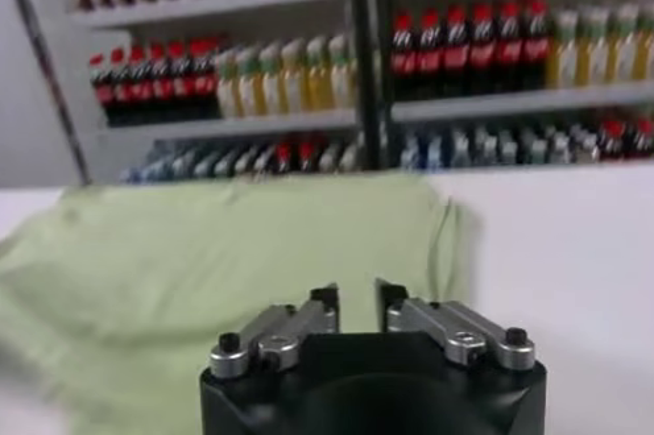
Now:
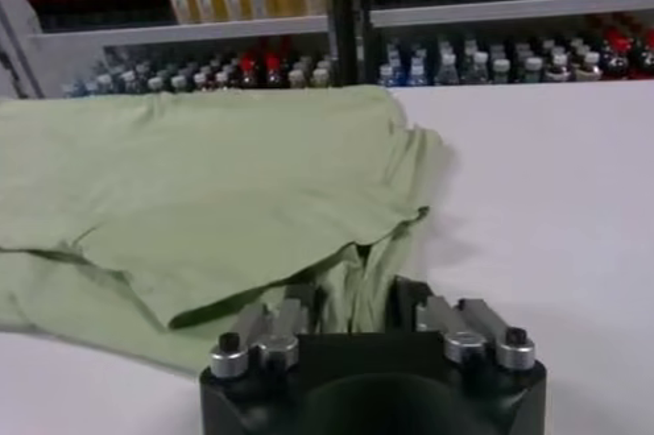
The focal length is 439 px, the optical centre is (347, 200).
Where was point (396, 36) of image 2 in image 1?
[414, 127]
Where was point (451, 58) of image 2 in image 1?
[464, 144]
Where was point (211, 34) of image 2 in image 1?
[252, 129]
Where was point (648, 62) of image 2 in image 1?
[640, 144]
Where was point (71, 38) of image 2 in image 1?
[133, 133]
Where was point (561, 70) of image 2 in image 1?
[563, 152]
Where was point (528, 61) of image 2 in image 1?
[533, 146]
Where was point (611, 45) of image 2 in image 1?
[606, 130]
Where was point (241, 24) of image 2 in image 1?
[279, 119]
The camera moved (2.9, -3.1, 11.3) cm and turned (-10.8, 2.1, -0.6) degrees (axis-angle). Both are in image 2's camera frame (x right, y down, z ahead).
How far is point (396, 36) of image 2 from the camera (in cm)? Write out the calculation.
Match in image 1: (414, 127)
Lens distortion: small
Corrected for the turn = (414, 127) rotated by (10.8, -2.1, 0.6) degrees = (402, 39)
Shift in x = 402 − 396 = 6 px, too small to triangulate
Depth ≈ 136.0 cm
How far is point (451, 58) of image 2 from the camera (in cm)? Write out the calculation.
Match in image 1: (464, 144)
Lens distortion: small
Corrected for the turn = (464, 144) rotated by (10.8, -2.1, 0.6) degrees = (453, 59)
Shift in x = 453 − 451 = 2 px, too small to triangulate
Depth ≈ 115.5 cm
